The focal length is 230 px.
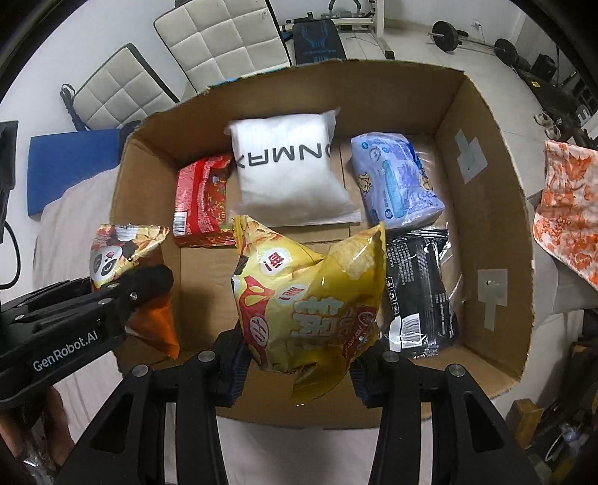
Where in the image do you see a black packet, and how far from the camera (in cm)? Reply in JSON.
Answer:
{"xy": [419, 295], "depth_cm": 17.7}

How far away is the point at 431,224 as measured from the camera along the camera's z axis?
0.190 meters

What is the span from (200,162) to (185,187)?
0.033 m

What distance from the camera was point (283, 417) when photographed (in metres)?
0.119

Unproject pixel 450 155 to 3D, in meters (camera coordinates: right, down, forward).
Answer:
(0.161, -0.102, 0.187)

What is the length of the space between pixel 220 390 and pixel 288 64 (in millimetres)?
971

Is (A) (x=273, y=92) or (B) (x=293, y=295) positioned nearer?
(B) (x=293, y=295)

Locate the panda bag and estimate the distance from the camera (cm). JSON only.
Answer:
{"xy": [123, 254], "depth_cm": 10.6}

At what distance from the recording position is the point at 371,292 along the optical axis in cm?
7.3

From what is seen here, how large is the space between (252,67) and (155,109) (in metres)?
0.426

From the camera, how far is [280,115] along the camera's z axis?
19.3 centimetres

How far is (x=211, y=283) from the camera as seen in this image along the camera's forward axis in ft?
0.810

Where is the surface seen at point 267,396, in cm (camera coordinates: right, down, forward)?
(-2.2, 10.7, 14.7)

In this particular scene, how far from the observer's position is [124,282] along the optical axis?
9.9cm

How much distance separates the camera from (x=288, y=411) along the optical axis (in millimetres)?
125

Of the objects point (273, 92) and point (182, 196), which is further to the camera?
point (182, 196)

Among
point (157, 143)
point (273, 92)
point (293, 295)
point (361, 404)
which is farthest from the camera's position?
point (157, 143)

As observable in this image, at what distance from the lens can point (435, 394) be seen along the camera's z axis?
0.062 meters

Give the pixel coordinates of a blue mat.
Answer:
(71, 168)

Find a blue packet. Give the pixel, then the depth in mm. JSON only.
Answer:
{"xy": [396, 183], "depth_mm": 175}

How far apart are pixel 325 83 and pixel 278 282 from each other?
0.171m

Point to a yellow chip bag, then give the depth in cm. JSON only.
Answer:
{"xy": [310, 299], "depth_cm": 7.5}
